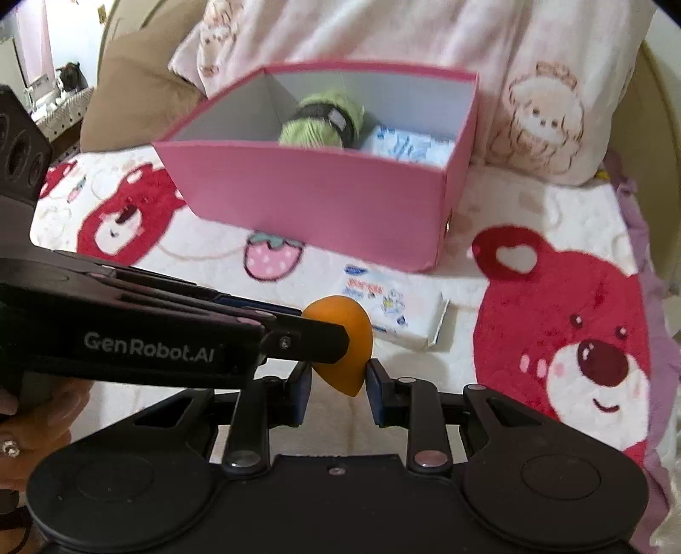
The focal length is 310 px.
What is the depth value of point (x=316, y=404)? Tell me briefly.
It's roughly 197 millimeters from the lens.
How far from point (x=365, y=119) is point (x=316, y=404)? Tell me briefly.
Estimated: 330 millimeters.
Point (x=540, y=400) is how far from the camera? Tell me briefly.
Maybe 169 millimeters.
